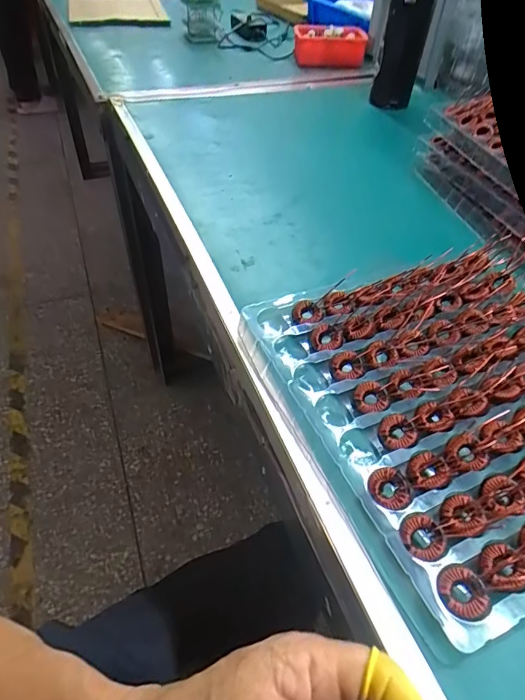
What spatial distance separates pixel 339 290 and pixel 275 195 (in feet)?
0.736

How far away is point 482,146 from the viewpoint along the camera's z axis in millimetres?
558

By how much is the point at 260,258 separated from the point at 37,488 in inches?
33.83

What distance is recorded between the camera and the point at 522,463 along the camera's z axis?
1.027 feet

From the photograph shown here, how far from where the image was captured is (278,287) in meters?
0.460

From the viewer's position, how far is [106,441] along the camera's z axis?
1139mm

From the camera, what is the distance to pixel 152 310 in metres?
1.306

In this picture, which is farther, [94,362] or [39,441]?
[94,362]

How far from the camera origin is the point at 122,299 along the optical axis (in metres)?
1.499

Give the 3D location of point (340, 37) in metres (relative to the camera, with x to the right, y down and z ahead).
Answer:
(0.168, -0.675, 0.982)

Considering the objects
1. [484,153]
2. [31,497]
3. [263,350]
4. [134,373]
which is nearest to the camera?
[263,350]

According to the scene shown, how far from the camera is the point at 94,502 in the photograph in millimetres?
1026

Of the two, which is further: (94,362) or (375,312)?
(94,362)

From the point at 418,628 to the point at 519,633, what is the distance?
0.185ft

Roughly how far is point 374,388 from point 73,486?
91.8cm

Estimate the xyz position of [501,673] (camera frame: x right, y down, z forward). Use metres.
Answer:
(0.129, 0.174, 0.244)

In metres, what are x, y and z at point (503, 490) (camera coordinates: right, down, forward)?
(0.160, 0.093, 0.300)

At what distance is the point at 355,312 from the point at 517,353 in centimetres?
14.2

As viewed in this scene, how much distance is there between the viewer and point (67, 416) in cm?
117.8

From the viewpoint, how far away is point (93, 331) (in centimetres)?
142.4

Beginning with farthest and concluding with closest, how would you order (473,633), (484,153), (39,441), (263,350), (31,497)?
(39,441), (31,497), (484,153), (263,350), (473,633)

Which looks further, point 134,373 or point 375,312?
point 134,373

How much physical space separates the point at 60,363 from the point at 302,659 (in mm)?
1275
